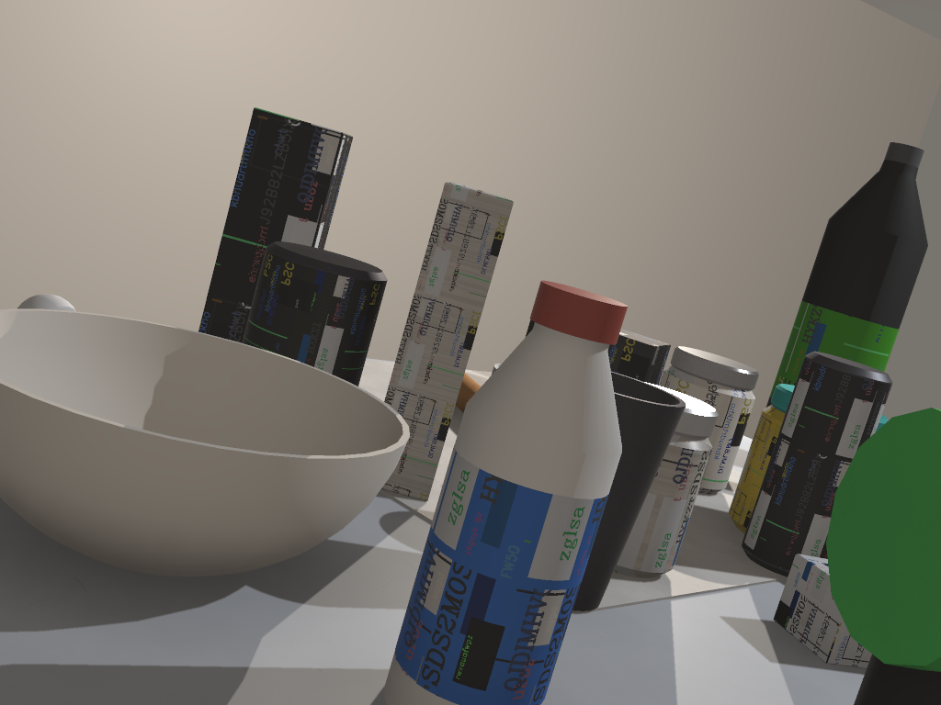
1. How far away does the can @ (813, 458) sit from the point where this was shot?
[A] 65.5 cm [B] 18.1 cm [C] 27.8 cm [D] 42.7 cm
[A] 65.5 cm
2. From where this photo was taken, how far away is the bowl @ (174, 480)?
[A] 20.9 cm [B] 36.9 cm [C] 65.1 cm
[B] 36.9 cm
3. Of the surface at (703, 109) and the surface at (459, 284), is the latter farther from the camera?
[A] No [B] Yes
[A] No
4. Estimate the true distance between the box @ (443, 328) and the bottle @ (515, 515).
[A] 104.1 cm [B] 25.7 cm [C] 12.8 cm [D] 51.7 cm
[B] 25.7 cm
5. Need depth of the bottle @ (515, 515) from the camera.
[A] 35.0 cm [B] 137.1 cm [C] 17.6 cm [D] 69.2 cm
[A] 35.0 cm
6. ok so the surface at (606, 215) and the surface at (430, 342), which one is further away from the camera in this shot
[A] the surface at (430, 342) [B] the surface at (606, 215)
[B] the surface at (606, 215)
